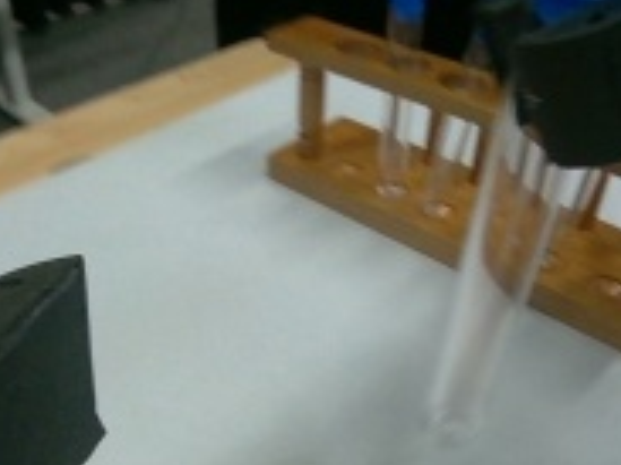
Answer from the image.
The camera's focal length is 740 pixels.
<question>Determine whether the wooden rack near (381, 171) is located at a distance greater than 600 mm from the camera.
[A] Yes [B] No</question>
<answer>B</answer>
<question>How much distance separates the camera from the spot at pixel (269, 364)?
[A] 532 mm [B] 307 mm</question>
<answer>B</answer>
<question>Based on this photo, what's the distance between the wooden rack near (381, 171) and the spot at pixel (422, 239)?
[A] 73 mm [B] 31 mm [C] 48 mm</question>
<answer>C</answer>
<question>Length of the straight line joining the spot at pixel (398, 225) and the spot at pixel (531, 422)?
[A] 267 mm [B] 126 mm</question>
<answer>B</answer>
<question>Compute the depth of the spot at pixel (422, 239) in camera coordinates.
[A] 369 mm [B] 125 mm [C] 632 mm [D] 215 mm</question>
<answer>A</answer>
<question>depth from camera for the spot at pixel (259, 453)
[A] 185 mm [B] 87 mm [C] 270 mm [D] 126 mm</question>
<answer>C</answer>
